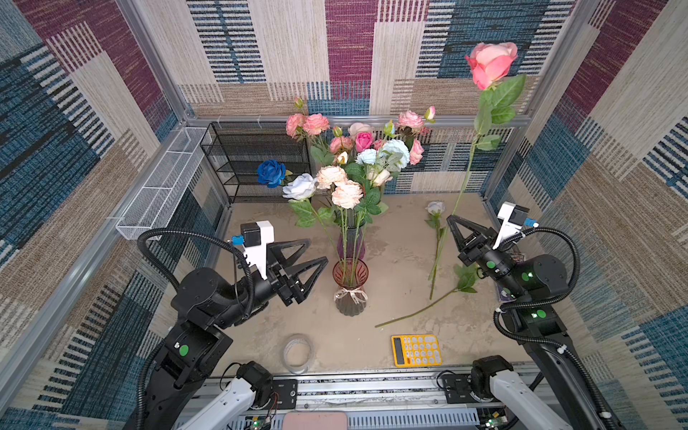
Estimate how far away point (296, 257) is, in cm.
54.2
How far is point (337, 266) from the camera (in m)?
0.767
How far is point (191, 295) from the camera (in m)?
0.374
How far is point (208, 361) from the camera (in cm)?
40.7
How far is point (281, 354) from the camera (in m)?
0.774
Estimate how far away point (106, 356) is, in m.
0.632
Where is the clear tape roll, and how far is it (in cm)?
(294, 339), 80.1 cm
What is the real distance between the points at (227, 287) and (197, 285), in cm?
4.0
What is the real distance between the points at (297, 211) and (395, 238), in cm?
52.1
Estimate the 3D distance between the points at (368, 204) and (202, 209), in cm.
73.1
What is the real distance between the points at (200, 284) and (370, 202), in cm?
42.9
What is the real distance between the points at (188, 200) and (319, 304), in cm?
60.0
